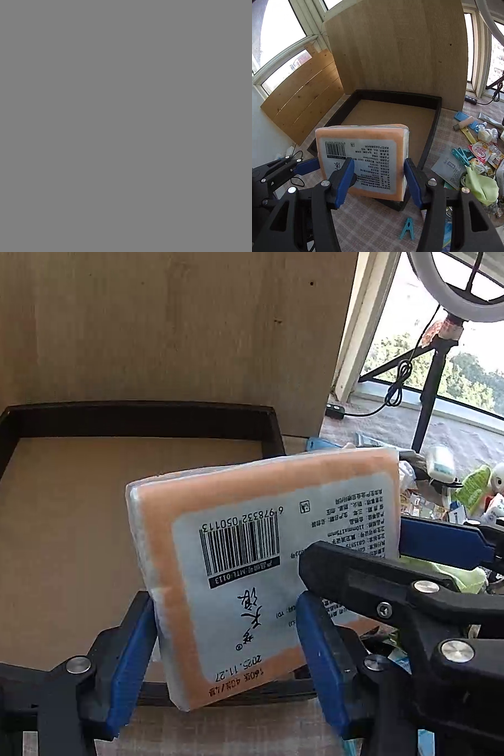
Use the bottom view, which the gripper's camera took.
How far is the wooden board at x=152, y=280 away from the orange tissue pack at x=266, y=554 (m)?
about 0.349 meters

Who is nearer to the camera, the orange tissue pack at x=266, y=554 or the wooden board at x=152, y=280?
the orange tissue pack

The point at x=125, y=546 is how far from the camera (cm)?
about 30.6 centimeters

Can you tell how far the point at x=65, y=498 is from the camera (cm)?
about 32.7 centimeters

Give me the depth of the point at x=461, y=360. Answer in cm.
about 54.5 centimeters

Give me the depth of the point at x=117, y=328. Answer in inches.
about 13.2 inches

